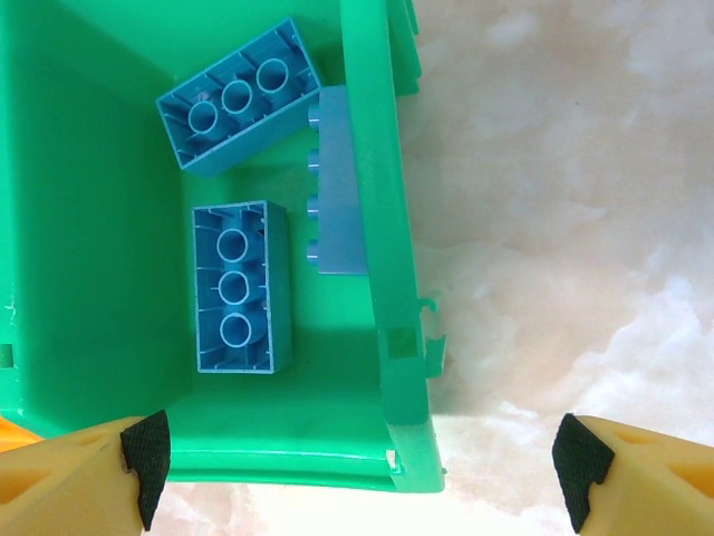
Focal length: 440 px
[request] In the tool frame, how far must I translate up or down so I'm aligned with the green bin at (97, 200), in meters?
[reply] up: 0.029
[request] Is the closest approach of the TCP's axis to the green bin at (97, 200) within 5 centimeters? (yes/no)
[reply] no
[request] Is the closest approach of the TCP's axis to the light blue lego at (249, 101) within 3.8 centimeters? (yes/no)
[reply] no
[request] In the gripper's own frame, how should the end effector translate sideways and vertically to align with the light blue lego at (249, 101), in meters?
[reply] left: 0.040 / up: 0.059
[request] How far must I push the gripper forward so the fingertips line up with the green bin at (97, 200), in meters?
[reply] 0.079
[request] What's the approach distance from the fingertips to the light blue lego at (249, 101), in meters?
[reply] 0.106
